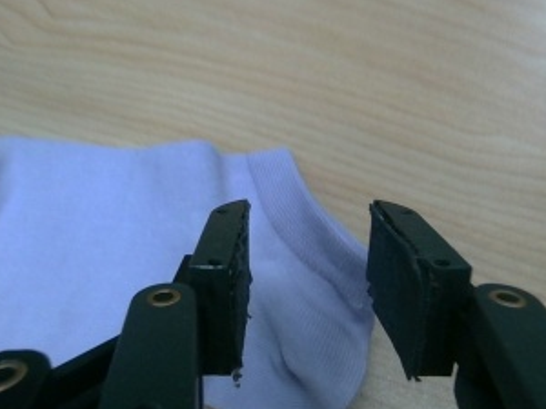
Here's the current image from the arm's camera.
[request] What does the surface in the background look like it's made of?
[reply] Wood or wood-effect laminate
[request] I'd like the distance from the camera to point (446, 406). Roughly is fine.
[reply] 11 centimeters
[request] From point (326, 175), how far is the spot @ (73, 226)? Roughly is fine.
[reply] 9 centimeters
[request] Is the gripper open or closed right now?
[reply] The gripper is open.
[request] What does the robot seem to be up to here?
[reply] Picking up or handling fabric
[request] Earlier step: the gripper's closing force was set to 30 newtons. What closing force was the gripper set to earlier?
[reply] The gripper's closing force was set to 30 newtons.
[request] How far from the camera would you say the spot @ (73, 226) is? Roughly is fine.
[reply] 14 centimeters
